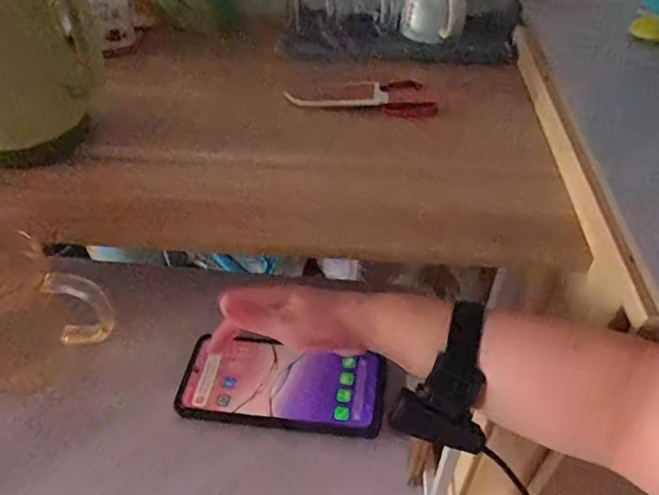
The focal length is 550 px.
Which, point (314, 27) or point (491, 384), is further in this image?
point (314, 27)

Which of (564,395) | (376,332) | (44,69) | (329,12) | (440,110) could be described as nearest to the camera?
(564,395)

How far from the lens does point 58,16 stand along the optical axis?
48.4cm

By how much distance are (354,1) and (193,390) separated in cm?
55.6

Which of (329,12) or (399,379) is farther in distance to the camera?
(329,12)

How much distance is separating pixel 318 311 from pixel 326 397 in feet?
0.259

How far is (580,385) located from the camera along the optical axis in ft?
1.127

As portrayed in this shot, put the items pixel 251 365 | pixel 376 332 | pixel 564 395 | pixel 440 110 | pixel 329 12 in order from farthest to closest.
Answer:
1. pixel 329 12
2. pixel 440 110
3. pixel 251 365
4. pixel 376 332
5. pixel 564 395

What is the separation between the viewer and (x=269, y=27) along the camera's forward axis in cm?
78.5

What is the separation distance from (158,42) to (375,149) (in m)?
0.401

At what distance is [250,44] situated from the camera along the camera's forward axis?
31.05 inches

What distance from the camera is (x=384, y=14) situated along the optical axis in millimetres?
738

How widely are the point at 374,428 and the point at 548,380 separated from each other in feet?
0.443

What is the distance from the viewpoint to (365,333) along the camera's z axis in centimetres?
40.8

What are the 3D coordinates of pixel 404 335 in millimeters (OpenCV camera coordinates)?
(55, 65, 403)

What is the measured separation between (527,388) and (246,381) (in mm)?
218

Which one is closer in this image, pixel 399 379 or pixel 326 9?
pixel 399 379

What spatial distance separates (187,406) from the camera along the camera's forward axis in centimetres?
43.6

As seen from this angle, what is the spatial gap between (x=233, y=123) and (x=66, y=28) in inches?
15.49

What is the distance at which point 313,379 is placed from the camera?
0.447 meters

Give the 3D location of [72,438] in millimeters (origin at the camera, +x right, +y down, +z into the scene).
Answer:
(-207, 154, 442)

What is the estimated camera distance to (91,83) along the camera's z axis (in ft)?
1.701

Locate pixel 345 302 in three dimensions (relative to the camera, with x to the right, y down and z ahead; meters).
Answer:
(0.012, 0.041, 0.409)
